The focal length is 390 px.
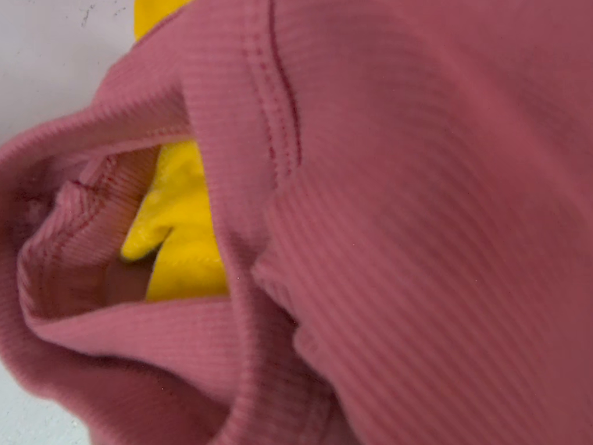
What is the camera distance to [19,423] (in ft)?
0.719

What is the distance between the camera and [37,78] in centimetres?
31.1

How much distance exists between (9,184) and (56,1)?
1.134ft

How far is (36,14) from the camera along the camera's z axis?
0.335 meters

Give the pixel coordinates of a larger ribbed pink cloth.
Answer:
(520, 256)

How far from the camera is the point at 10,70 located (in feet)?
1.031

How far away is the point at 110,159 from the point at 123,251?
0.021 meters

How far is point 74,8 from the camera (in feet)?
1.103

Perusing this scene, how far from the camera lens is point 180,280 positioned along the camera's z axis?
3.25 inches

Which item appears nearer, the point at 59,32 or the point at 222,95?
the point at 222,95

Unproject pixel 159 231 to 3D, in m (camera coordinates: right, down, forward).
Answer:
(-0.032, 0.002, 0.088)

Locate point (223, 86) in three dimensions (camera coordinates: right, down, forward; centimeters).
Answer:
(-1.1, -1.9, 5.9)

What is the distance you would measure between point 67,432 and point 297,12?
254 mm

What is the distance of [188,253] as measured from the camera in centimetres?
8.3

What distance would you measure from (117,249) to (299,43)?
0.065 m

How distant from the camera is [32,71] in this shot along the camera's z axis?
31.3 cm
